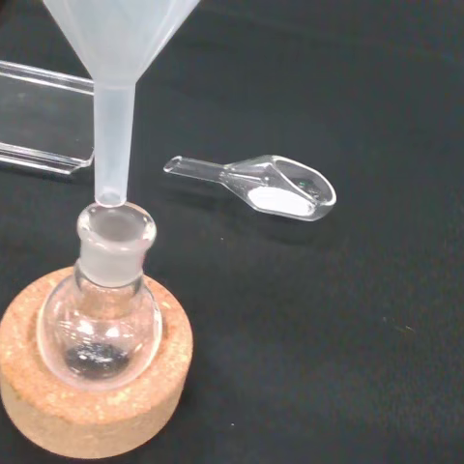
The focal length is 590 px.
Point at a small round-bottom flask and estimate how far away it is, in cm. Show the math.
Location: (99, 329)
Edge pixels: (46, 298), (151, 295)
Size in the image = sqrt((151 - 46)^2 + (298 - 295)^2) = 105 px
Physical size ≈ 4.0 cm
Distance from the camera = focal length * physical size / size in the image = 590 * 4.0 / 105 = 22.5 cm
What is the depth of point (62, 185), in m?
0.345
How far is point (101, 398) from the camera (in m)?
0.220
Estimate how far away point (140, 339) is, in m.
0.229
